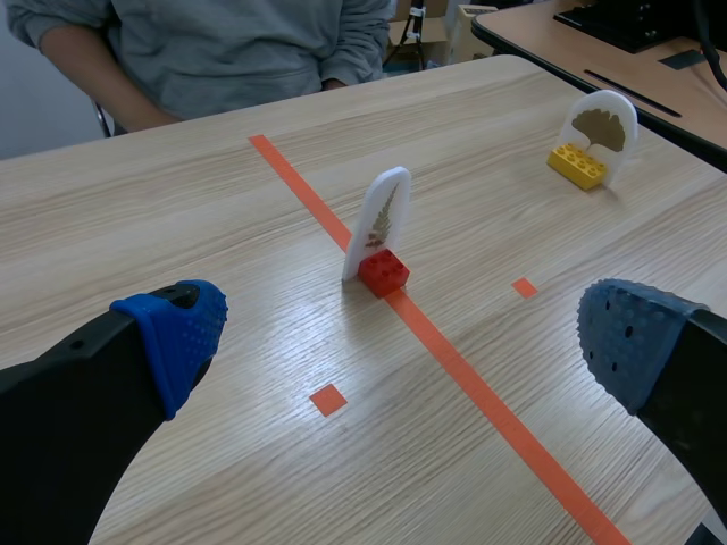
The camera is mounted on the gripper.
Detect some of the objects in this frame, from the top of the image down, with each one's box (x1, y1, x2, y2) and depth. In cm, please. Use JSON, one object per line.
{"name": "cardboard box", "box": [388, 17, 449, 65], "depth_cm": 199.1}
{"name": "yellow toy brick", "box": [548, 144, 607, 191], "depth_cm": 52.3}
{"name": "red toy brick", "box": [358, 250, 410, 297], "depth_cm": 37.7}

